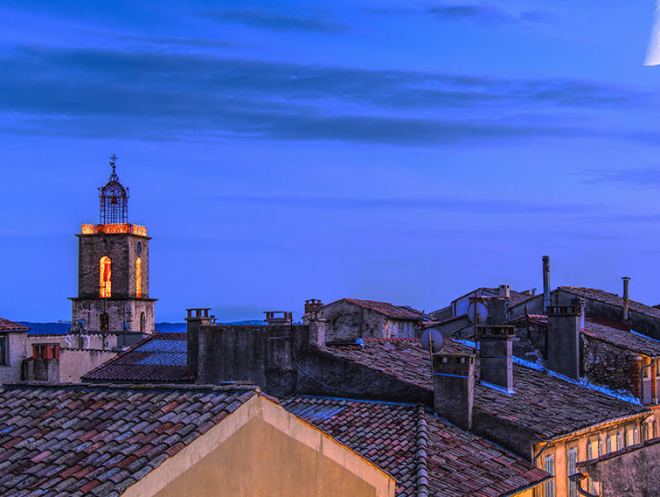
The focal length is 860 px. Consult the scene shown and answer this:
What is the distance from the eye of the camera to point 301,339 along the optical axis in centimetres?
2247

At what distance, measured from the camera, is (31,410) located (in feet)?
38.8

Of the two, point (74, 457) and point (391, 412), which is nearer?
point (74, 457)

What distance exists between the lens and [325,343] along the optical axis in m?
23.6

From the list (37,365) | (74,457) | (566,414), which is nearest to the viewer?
(74,457)

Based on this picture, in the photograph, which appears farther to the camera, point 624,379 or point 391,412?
point 624,379

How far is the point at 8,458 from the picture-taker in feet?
34.5

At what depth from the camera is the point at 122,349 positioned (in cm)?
5788

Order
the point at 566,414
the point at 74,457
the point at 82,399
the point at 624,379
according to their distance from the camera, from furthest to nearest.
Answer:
1. the point at 624,379
2. the point at 566,414
3. the point at 82,399
4. the point at 74,457

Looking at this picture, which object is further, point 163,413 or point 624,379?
point 624,379

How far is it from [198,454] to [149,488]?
2.48 ft

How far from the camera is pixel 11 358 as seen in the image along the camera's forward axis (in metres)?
39.7

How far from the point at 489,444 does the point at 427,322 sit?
1826 centimetres

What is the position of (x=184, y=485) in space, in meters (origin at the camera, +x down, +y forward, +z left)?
(2.63, 9.56, 1.62)

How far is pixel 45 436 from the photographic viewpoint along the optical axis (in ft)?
35.7

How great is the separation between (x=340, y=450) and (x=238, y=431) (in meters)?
2.30

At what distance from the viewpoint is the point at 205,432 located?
988 cm

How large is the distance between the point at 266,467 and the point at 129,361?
1063 inches

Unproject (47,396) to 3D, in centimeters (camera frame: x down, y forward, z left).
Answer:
(209, 1223, 398)

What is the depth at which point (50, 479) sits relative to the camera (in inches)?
378

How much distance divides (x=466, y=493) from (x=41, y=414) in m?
8.06

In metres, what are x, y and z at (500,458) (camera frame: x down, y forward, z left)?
(4.59, 18.67, -3.73)

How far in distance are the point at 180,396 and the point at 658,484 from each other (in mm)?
6024
